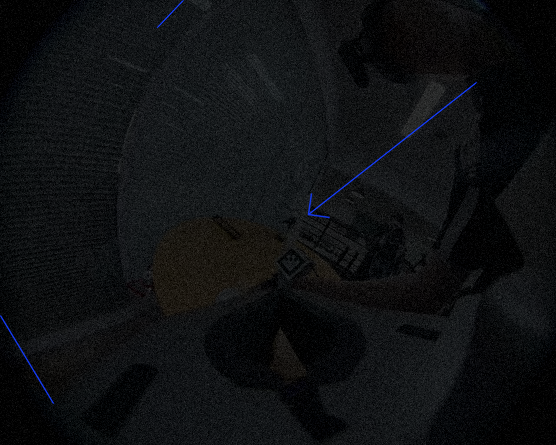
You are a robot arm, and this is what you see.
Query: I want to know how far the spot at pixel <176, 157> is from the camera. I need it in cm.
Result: The depth is 48.0 centimetres.
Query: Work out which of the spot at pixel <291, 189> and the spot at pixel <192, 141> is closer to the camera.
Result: The spot at pixel <192, 141> is closest.
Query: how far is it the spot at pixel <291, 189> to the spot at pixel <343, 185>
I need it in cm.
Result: It comes to 301.6 centimetres.
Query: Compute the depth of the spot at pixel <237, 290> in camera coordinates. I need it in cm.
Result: 37.4 centimetres or so.
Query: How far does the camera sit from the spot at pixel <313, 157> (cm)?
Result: 202.6 centimetres.
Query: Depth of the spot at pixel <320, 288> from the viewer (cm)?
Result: It's 27.2 centimetres away.
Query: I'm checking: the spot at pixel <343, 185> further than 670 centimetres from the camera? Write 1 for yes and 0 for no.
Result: 0
